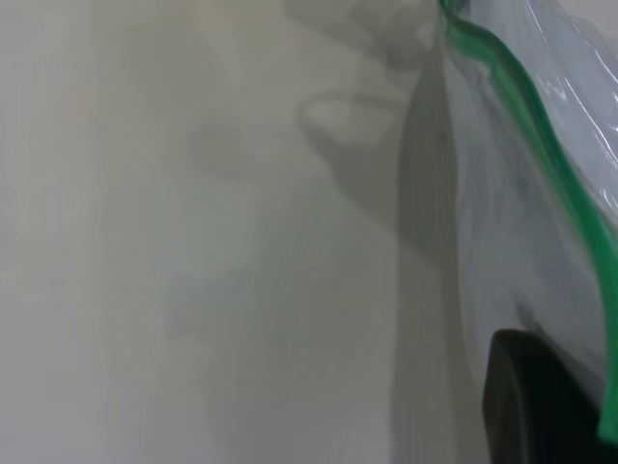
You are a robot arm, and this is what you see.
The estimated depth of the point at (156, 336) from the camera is 0.281m.
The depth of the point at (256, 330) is 0.278m.
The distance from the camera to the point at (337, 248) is 0.293m.
